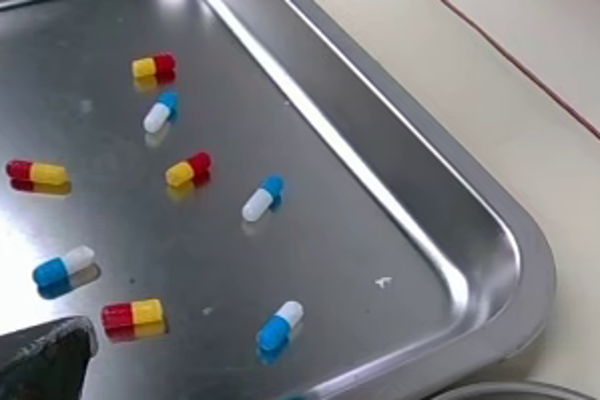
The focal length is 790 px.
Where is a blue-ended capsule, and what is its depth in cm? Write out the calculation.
Pixel: (77, 260)
Opposite edges: (34, 281), (93, 251)
Size in pixels = sqrt((93 - 34)^2 + (281 - 251)^2) = 66 px
Actual size: about 2.2 cm
Distance from the camera = focal length * actual size / size in pixels = 790 * 2.2 / 66 = 26.3 cm
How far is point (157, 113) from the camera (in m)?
0.321
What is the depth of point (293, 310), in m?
0.258
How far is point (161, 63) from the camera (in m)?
0.345
